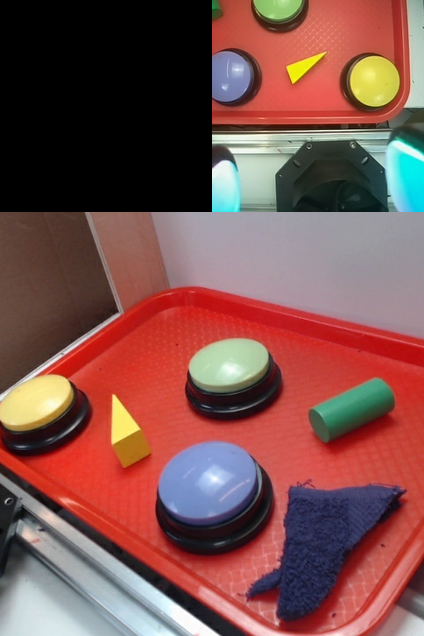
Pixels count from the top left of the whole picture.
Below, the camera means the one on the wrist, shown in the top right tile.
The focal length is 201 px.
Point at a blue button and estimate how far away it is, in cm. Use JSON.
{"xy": [229, 76], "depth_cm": 25.6}
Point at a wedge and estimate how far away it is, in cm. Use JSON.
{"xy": [304, 67], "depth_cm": 26.3}
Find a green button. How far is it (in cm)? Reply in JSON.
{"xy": [279, 0], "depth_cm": 26.3}
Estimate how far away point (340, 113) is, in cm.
28.7
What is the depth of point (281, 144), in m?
0.279
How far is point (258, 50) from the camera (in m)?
0.292
